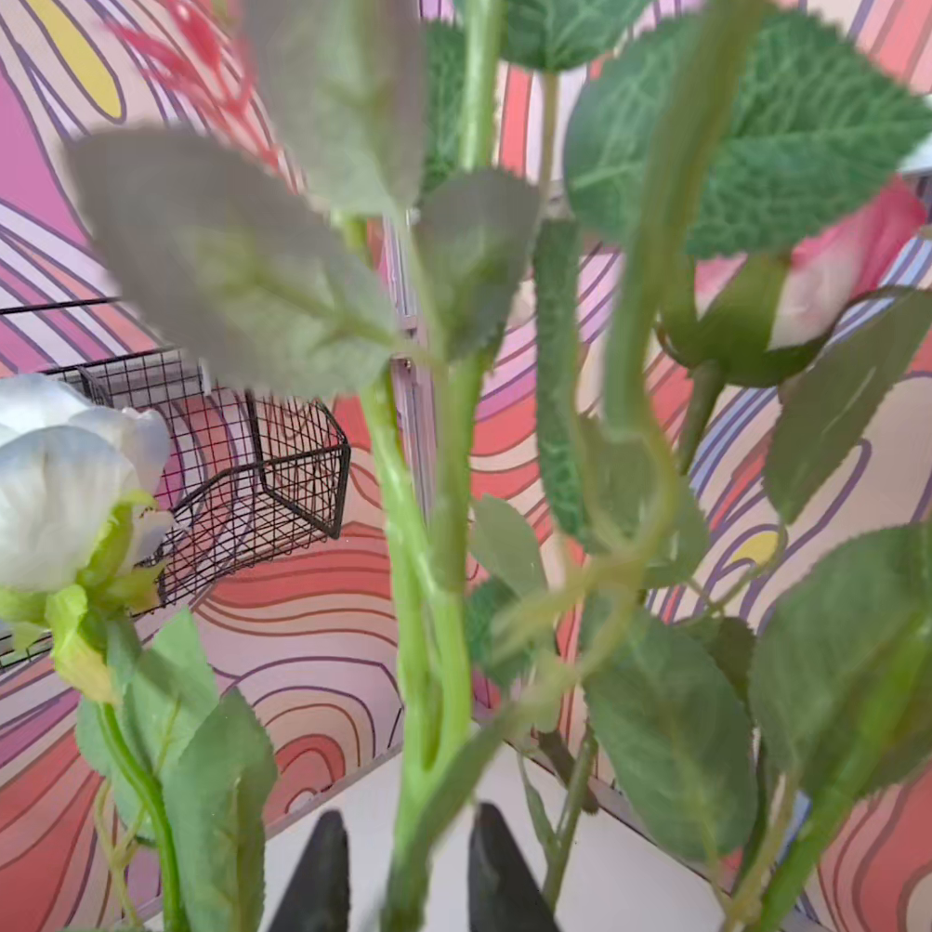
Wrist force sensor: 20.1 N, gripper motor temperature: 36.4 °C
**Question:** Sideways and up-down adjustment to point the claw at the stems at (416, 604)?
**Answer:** 0.4 cm right and 3.2 cm up

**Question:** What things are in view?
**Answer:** A white flower, a pink and white flower, green stems and leaves, a black wire basket, a swirly patterned backdrop and dark gripper tips.

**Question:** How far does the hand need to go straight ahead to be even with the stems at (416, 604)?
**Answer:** roughly 1.1 cm

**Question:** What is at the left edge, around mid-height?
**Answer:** A white artificial-looking flower

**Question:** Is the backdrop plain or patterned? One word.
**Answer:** Patterned

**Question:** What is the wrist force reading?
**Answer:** 20.1 N

